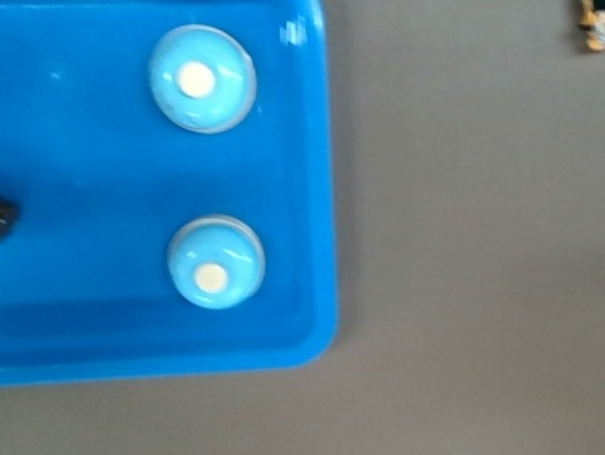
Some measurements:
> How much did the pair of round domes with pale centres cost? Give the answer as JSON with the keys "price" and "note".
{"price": null, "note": "The photo can't tell what they cost."}
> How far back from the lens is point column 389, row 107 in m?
0.429 m.
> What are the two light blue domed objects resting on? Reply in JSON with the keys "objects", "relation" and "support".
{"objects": "two light blue domed objects", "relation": "on", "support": "blue tray"}
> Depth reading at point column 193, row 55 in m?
0.388 m.
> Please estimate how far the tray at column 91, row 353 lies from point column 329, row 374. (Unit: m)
0.170 m.
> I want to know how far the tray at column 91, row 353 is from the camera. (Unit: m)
0.453 m.
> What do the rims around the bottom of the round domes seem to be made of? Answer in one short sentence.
They seem to be made of silvery metal.
